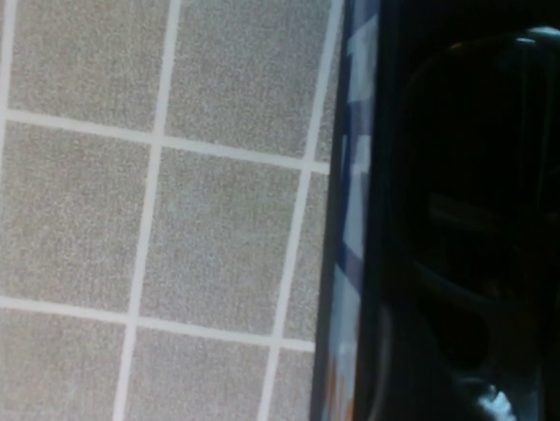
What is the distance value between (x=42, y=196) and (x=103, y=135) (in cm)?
2.2

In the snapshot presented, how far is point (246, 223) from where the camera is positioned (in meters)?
0.152

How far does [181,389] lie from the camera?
0.517ft

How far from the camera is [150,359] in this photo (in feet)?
0.511

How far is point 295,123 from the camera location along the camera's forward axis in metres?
0.149

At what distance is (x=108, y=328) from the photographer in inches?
6.06

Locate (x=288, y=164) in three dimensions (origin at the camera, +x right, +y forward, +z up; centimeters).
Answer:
(0.2, 15.0, 1.2)

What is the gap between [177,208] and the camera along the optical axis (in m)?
0.150

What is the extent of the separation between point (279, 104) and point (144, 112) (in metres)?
0.034

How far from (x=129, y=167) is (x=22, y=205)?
0.095 feet

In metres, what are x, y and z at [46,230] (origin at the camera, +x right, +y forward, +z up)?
(-0.060, 0.149, -0.005)

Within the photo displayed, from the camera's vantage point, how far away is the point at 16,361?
0.154 meters

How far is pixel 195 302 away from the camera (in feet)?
0.506

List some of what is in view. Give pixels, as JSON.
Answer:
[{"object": "dark lens", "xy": [482, 150]}]

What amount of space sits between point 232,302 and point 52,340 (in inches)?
1.92
